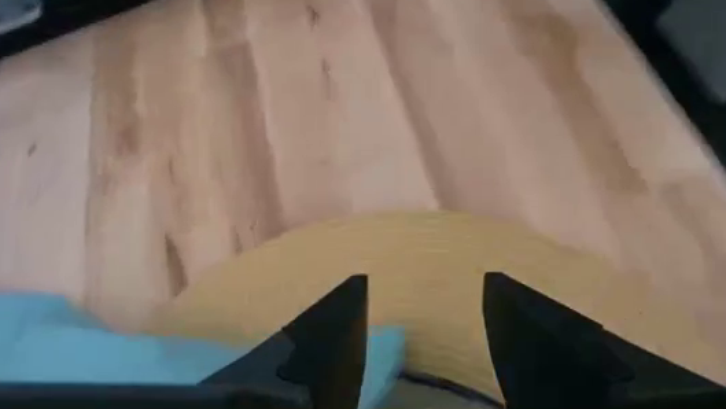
> For this image, determine the depth of the spot at pixel (515, 148). Report lengths in cm. No need to be exact.
Around 24 centimetres
> Which one is closer to the lens, the spot at pixel (372, 251) or the spot at pixel (412, 81), in this image?
The spot at pixel (372, 251)
> How far is the spot at pixel (417, 28) from me, looking through this camera (cm)? No need to be exact.
Around 29 centimetres
